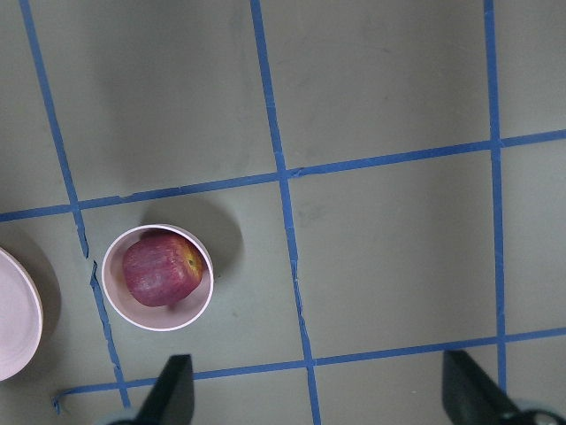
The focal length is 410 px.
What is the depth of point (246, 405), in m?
0.535
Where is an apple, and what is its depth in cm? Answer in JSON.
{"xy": [162, 265], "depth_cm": 42.6}
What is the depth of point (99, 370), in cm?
53.0
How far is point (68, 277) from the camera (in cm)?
50.2
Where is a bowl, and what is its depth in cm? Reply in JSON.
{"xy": [168, 318], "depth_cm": 47.2}
